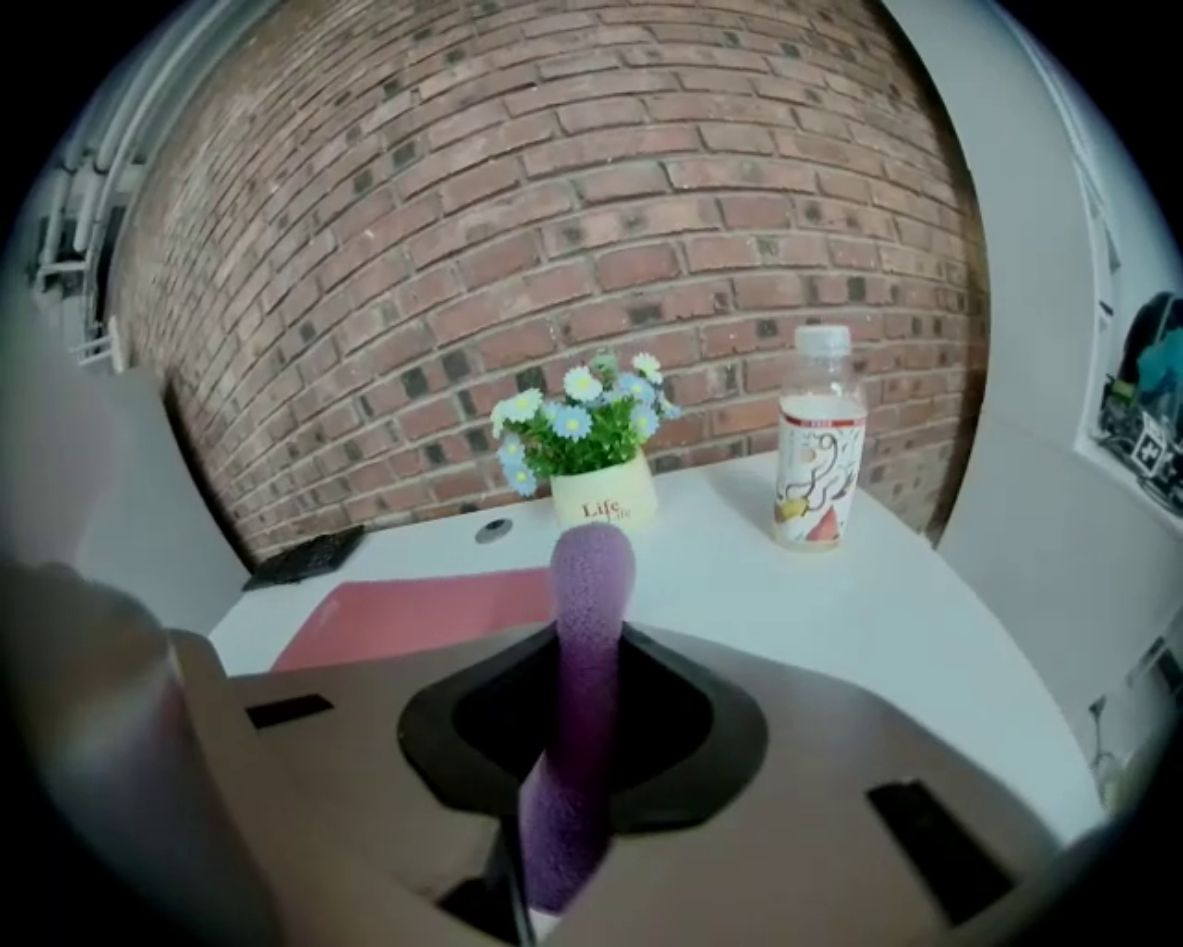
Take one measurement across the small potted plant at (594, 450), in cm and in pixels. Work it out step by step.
True span ≈ 16.8 cm
Edge pixels: (564, 375), (625, 527)
Apparent span = sqrt((625 - 564)^2 + (527 - 375)^2) = 164 px
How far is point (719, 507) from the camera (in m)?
0.303
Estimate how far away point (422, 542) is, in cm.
40.4
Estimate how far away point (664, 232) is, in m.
0.282
